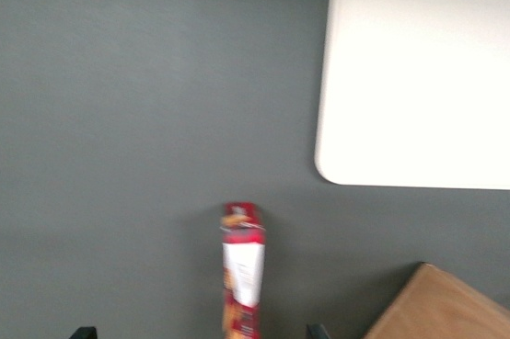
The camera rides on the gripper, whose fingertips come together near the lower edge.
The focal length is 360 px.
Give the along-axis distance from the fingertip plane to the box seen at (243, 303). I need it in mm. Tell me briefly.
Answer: 235 mm in the pointing direction.
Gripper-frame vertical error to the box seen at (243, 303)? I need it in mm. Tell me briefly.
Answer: It's 89 mm down.
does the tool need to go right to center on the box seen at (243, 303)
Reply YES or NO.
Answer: YES
